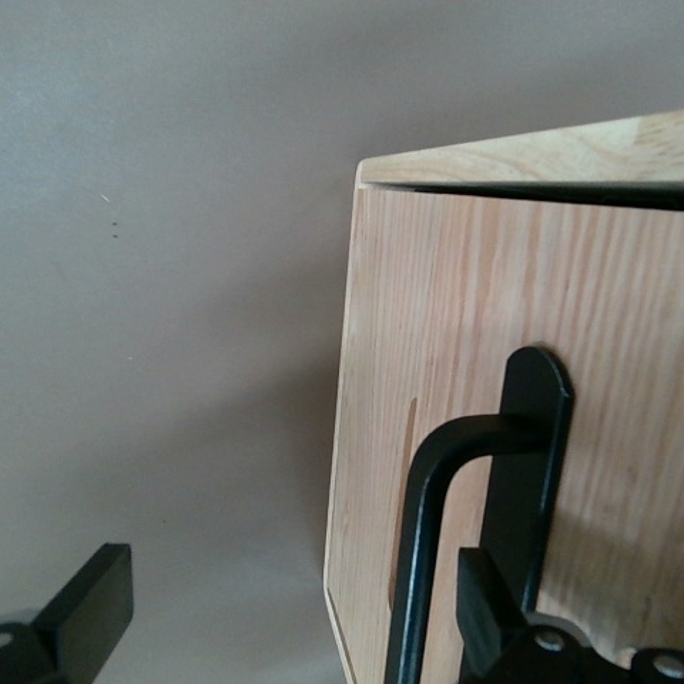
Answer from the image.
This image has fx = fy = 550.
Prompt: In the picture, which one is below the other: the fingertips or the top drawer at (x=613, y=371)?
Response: The fingertips appear below the top drawer at (x=613, y=371) in the picture.

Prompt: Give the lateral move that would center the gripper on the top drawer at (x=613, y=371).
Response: About 2.9in to the right.

